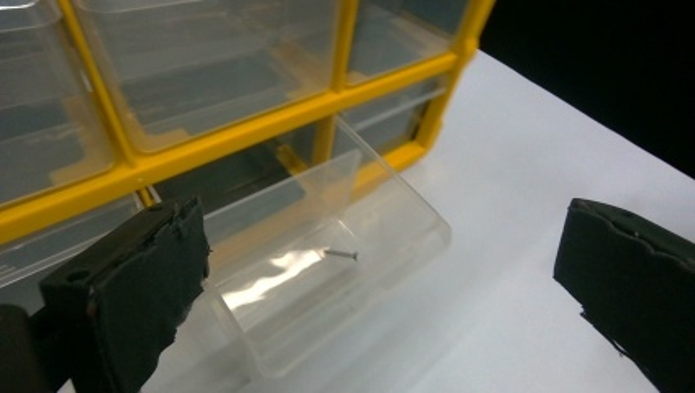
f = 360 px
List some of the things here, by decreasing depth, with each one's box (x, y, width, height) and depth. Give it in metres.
- clear plastic drawer: [334, 77, 112, 77]; 0.291 m
- clear plastic drawer: [170, 126, 281, 257]; 0.276 m
- clear plastic drawer: [348, 0, 119, 84]; 0.219 m
- yellow drawer organizer: [0, 0, 493, 244]; 0.153 m
- clear plastic drawer: [0, 195, 141, 118]; 0.147 m
- clear plastic drawer: [74, 0, 264, 151]; 0.147 m
- clear plastic drawer: [0, 0, 111, 205]; 0.130 m

